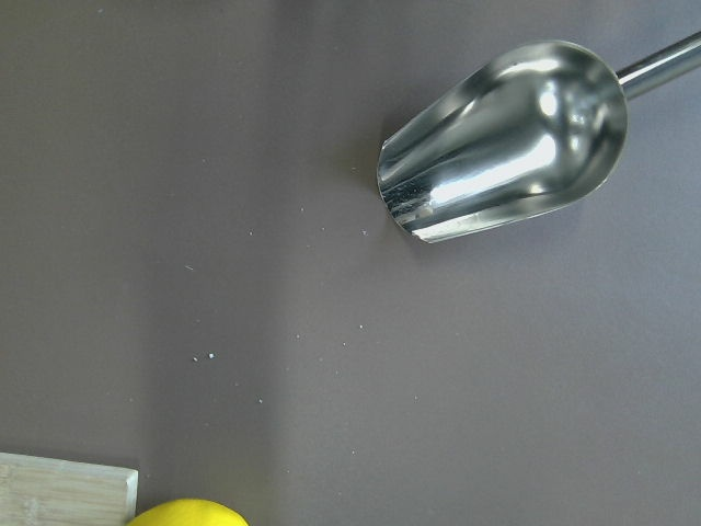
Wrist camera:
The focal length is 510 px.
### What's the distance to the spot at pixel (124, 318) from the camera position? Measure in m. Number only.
0.339

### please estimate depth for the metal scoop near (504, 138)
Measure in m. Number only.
0.309

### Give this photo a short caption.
Shiny scoop on a crumb-dotted surface

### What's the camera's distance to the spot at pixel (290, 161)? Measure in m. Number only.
0.333

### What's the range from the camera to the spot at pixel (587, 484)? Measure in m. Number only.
0.351

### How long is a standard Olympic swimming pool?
50 metres

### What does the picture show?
A shiny metal scoop lies on a plain grey-brown surface scattered with a few tiny crumbs, with the corner of a wooden board and part of a smooth yellow object at the bottom left.

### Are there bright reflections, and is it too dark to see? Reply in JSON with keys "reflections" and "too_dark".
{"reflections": true, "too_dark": false}

